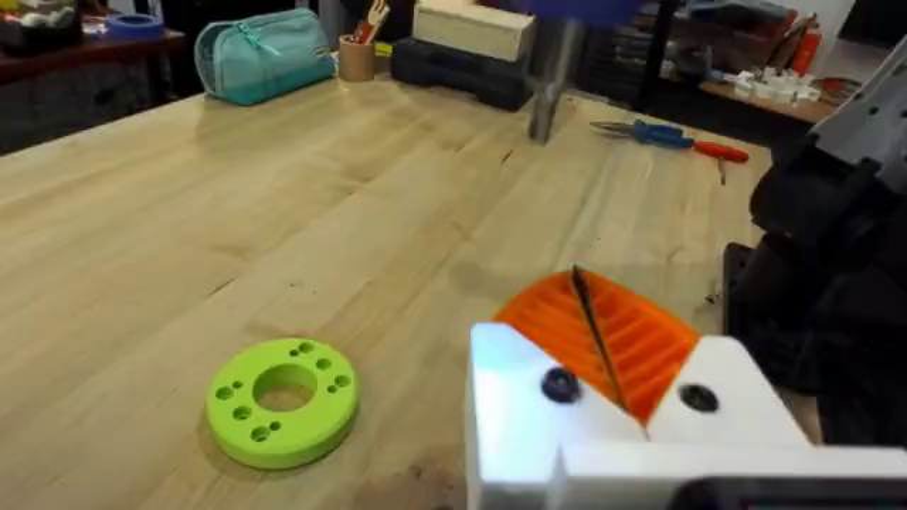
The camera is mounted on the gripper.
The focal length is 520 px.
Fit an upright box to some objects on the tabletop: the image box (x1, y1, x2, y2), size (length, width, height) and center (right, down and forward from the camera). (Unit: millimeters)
1. green plastic ring: [205, 339, 359, 469], [85, 83, 19], [-104, 92, 317] mm

